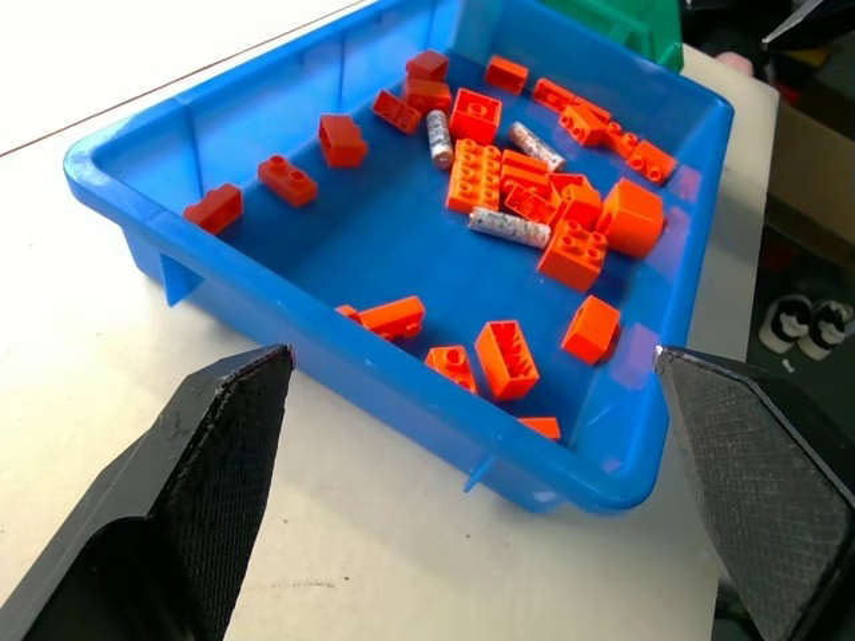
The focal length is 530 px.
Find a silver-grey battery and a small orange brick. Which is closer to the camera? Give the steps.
Silver-grey battery: at (494, 223), depth ≈ 28.8 cm
Small orange brick: at (595, 330), depth ≈ 25.3 cm
Depths: 25.3 < 28.8
Answer: small orange brick
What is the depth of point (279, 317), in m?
0.169
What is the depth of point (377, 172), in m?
0.301
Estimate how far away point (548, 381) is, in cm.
24.4
